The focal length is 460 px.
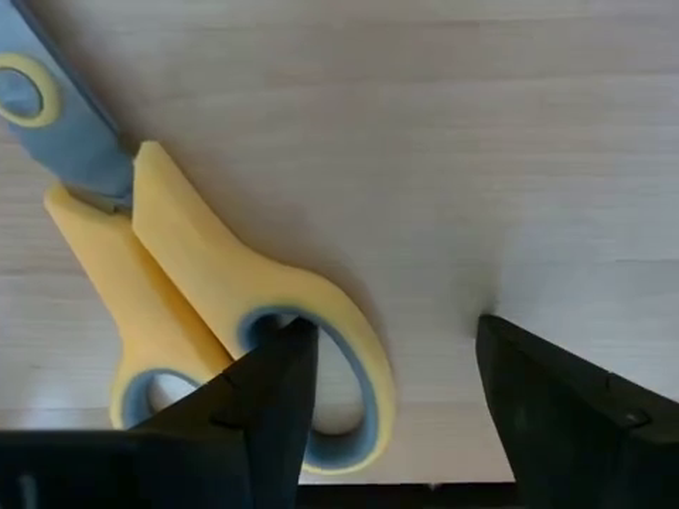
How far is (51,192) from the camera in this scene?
0.276 feet

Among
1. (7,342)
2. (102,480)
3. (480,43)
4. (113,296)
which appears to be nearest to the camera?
(102,480)

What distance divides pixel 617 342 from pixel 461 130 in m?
0.068

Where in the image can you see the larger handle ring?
(351,352)

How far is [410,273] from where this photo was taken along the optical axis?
96 mm

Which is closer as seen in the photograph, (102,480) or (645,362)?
(102,480)

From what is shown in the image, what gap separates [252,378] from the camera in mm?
74

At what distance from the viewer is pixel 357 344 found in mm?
99

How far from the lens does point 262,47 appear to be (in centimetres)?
7.0

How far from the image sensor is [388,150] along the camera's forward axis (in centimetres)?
8.0

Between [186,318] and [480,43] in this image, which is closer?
[480,43]

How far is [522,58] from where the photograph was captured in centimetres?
7.1

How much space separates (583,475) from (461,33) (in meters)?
0.069

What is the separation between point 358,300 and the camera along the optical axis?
10.1 centimetres

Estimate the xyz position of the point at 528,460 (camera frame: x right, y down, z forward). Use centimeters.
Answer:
(3.4, 3.7, 8.2)

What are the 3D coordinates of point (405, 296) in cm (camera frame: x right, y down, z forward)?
(1.4, 0.9, 10.0)

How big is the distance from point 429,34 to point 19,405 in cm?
14.0
